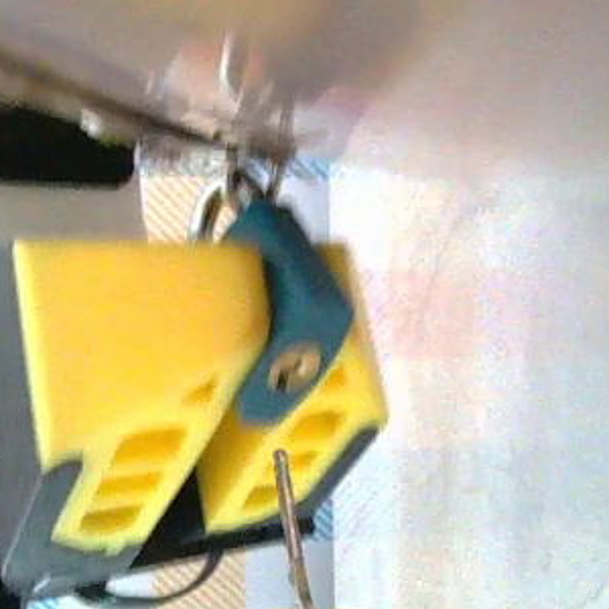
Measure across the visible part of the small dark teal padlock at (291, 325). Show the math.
Real span ≈ 2.8 cm
Edge pixels: (283, 208), (297, 404)
Span in pixels = √((297 - 283)² + (404 - 208)²) = 196 px
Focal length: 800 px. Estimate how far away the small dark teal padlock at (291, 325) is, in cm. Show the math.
Distance from the camera = focal length · real span / span in pixels = 800 · 2.8 / 196 = 11.4 cm
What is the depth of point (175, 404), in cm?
10.9
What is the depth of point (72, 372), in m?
0.109
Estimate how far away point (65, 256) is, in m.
0.112
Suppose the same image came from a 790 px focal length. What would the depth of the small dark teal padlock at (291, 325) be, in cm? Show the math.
Distance from the camera = focal length · real span / span in pixels = 790 · 2.8 / 196 = 11.3 cm
